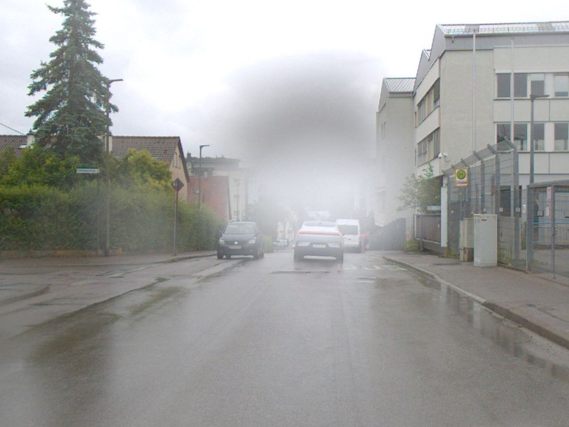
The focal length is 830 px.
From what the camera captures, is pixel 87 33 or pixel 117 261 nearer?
pixel 117 261

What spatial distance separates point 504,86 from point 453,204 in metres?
28.3

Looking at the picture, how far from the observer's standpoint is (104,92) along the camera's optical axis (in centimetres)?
3421

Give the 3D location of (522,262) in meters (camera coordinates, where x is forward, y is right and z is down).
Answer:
(22.19, 6.51, 1.27)

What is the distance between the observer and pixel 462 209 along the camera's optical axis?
106ft

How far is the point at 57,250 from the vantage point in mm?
29587

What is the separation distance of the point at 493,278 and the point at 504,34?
37438mm

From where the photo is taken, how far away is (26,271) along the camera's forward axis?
80.6ft

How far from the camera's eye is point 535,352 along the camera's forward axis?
9360 millimetres

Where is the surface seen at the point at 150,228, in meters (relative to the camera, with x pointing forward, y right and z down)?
(36.60, -5.76, 0.63)

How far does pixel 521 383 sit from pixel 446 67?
49.6 meters

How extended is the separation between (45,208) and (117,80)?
522 cm

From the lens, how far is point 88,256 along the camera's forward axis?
3037 cm

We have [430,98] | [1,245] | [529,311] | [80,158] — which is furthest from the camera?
[430,98]

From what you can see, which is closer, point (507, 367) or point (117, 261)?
point (507, 367)

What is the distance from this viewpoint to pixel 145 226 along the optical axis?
35.5 metres

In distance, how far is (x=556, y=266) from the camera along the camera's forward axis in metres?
18.7

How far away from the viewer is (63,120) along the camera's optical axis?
107ft

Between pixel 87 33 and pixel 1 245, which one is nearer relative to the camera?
pixel 1 245

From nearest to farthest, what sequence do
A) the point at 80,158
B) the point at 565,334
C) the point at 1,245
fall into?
the point at 565,334 < the point at 1,245 < the point at 80,158

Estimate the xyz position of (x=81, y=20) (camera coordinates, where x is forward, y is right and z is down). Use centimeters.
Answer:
(3313, -785, -714)

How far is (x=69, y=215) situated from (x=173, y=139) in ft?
129

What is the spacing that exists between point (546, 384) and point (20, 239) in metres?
24.3
